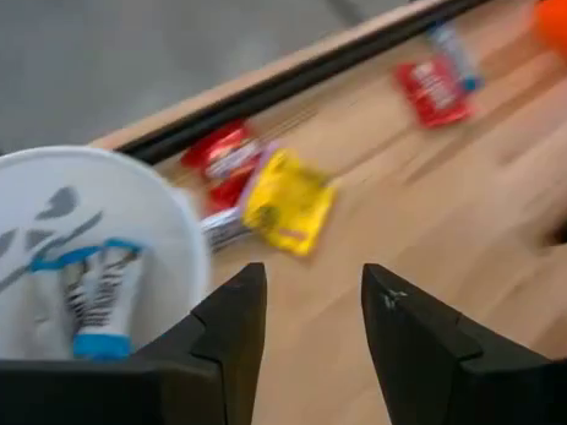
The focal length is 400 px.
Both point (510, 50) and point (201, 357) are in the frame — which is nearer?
point (201, 357)

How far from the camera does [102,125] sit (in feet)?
4.213

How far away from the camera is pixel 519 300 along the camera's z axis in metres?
0.370

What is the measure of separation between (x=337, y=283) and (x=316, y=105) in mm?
181

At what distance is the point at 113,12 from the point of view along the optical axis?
4.782 ft

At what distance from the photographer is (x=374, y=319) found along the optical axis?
9.1 centimetres

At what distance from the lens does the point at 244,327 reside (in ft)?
0.231

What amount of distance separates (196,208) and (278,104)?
13.8cm

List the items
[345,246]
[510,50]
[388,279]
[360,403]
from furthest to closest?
[510,50]
[345,246]
[360,403]
[388,279]

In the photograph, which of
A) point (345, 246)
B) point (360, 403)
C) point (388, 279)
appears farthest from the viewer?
point (345, 246)

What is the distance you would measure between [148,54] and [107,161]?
1376mm

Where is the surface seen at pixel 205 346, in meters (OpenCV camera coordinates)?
(-0.012, 0.021, 0.062)

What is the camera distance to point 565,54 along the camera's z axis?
0.518 metres

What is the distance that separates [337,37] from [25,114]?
1.195m

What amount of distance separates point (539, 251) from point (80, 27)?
1.571m

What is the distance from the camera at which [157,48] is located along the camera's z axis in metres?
1.439

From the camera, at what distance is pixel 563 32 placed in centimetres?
50.0

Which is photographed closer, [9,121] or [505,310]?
[505,310]

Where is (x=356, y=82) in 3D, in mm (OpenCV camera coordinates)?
(79, -139, 426)

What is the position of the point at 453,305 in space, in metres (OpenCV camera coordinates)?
(0.152, 0.083, 0.354)

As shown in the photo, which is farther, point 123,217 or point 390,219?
point 390,219

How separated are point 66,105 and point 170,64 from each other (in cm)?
38.1

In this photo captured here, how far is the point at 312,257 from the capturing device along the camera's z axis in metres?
0.343
